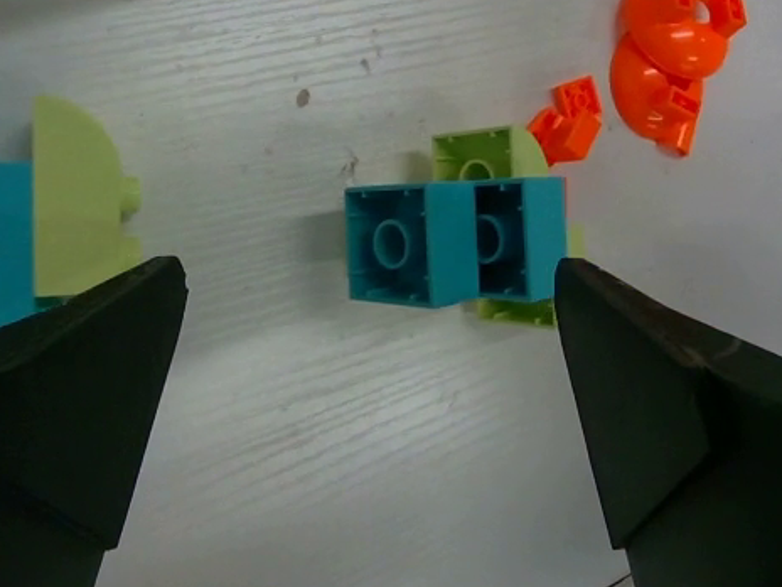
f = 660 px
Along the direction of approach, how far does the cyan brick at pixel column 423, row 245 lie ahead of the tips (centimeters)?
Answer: About 1.7 centimeters.
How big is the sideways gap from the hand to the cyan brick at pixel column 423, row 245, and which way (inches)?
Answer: Right 0.4 inches.
